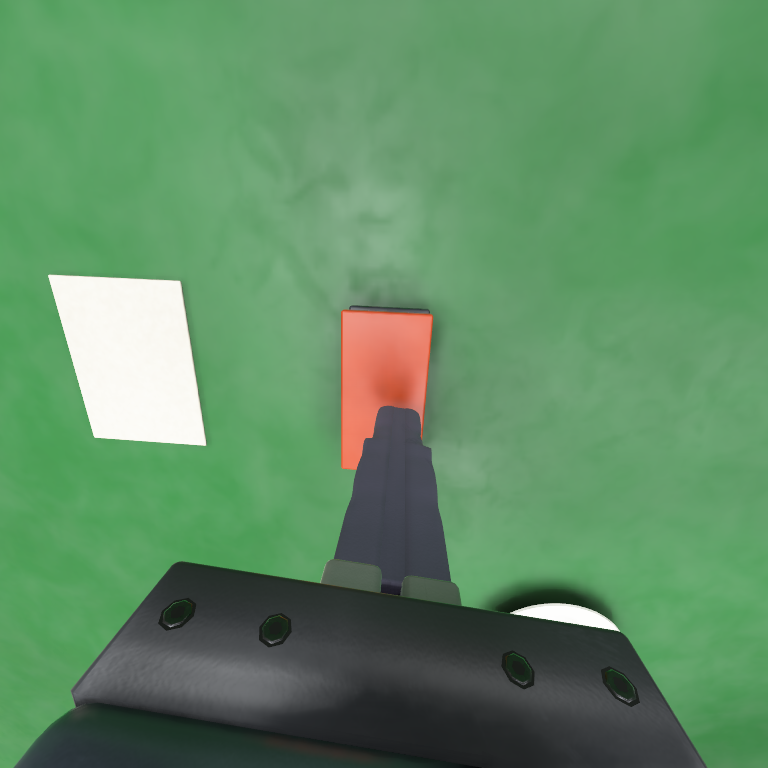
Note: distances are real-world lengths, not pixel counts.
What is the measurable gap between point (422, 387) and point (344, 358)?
47 mm

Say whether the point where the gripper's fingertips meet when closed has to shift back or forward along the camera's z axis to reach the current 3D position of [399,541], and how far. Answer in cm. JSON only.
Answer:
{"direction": "back", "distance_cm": 8.6}

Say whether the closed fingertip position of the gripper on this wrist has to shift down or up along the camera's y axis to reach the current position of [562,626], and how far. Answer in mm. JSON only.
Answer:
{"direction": "down", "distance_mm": 22}

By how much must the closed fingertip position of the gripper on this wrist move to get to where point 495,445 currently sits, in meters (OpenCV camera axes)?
(0.073, 0.024, 0.060)

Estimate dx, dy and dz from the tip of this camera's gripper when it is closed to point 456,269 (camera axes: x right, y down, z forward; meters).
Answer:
(0.037, -0.089, 0.024)

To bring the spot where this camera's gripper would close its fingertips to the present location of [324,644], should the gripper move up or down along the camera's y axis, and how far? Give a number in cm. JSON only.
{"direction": "down", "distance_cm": 1.9}

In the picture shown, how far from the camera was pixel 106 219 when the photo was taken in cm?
19.5

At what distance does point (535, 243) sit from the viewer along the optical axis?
18.4cm

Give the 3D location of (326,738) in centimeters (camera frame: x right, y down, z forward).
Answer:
(-0.7, 4.3, 3.8)

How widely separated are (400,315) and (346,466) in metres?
0.100

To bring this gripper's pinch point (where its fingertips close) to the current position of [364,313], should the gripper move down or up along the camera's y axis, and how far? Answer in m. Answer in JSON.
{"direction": "up", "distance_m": 0.058}

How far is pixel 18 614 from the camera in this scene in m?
0.323

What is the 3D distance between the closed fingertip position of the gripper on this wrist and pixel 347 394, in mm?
37

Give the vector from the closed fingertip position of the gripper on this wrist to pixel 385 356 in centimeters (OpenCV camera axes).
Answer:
(-0.6, -3.5, 1.0)

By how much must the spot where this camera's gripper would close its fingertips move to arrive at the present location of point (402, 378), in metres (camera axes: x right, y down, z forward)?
(0.003, -0.023, 0.013)

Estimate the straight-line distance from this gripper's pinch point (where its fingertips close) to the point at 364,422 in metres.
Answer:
0.030

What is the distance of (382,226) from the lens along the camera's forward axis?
186 mm

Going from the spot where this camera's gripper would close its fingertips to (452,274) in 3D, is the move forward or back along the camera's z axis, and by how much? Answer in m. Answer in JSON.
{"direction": "forward", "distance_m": 0.025}

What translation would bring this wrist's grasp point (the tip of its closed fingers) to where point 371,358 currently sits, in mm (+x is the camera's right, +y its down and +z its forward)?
(-14, -34, 11)

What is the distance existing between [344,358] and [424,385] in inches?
1.89
